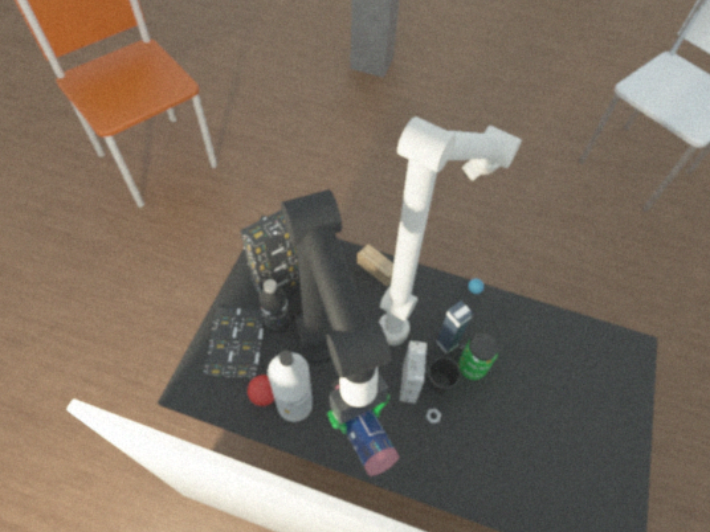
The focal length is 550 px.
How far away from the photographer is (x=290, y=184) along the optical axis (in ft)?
8.476

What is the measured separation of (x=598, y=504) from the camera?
1.308 m

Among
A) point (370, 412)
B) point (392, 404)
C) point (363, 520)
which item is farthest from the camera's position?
point (392, 404)

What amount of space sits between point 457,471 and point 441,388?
200mm

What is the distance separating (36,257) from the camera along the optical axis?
2336 mm

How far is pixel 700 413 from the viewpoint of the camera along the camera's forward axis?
206.2cm

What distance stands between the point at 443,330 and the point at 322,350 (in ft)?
1.049

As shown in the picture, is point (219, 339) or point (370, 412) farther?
point (219, 339)

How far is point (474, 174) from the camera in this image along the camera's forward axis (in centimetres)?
128.6

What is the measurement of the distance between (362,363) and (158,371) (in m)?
1.417

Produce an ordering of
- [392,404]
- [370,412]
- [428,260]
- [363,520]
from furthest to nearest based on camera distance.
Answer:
[428,260], [392,404], [370,412], [363,520]

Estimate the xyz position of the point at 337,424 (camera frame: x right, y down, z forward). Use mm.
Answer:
(-35, 309, 1083)

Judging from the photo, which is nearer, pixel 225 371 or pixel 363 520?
pixel 363 520

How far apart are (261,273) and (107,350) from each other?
40.23 inches

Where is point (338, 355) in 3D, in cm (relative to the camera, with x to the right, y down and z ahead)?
(-2.7, 14.5, 90.0)

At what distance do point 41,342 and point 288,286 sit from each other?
117.1cm

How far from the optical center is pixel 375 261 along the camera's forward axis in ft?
5.203

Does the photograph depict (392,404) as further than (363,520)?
Yes

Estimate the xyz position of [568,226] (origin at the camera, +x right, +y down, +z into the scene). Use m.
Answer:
(0.979, -0.178, 2.503)

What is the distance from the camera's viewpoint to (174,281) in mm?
2295

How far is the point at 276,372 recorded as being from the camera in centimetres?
118.3

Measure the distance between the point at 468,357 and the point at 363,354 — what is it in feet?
1.824

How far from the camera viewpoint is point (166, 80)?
2259 millimetres
